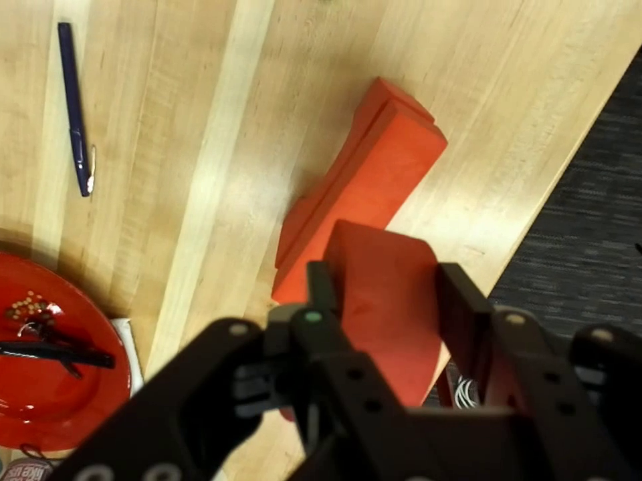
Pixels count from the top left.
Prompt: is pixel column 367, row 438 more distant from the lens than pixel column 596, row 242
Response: No.

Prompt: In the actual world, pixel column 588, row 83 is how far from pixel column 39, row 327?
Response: 52.6 cm.

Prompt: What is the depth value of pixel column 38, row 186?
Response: 41.8 cm.

